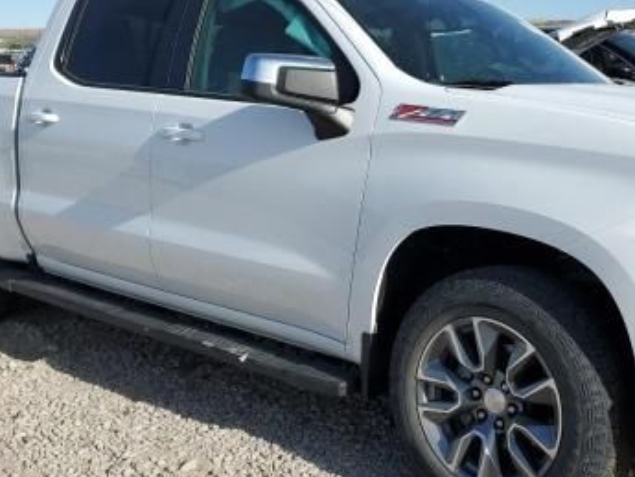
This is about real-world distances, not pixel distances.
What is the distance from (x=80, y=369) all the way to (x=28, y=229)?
0.76 metres

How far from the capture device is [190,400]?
457cm

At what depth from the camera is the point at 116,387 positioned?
15.7 feet

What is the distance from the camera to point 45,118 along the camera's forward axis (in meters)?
4.77

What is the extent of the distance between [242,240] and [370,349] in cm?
72

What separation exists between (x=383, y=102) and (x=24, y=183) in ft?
7.58

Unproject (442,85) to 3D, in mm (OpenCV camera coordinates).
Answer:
(449, -547, 3423)

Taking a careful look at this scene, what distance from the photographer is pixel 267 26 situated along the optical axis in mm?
3980

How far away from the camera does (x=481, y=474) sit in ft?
10.8

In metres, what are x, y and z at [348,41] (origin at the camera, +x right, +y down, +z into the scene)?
(0.12, -0.74, 3.61)

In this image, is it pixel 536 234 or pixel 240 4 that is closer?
pixel 536 234

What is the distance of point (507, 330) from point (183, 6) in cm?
214

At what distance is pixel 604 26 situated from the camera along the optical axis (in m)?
8.61

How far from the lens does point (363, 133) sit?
3447 mm

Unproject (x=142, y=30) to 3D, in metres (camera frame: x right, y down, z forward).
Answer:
(-0.81, -0.97, 4.51)

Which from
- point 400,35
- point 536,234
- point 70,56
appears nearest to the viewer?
point 536,234

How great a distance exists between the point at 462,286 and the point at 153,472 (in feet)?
4.92

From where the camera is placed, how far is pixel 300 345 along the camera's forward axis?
151 inches

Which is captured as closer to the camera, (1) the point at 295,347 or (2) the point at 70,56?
(1) the point at 295,347

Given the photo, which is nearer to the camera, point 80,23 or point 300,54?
point 300,54

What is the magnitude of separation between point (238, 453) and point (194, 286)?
73 centimetres

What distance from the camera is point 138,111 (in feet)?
14.0

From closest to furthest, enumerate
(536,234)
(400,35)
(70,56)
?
(536,234) → (400,35) → (70,56)
